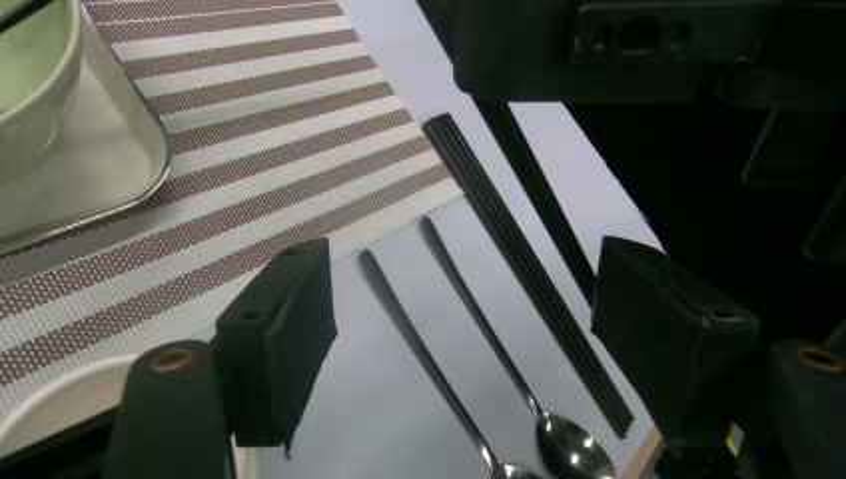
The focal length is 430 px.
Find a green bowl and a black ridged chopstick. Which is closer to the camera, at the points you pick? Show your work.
Green bowl: pixel (42, 44), depth ≈ 16.6 cm
Black ridged chopstick: pixel (441, 130), depth ≈ 29.5 cm
Comparison: 16.6 < 29.5
Answer: green bowl
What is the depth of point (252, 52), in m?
0.251
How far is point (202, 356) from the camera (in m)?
0.068
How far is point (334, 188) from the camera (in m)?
0.243
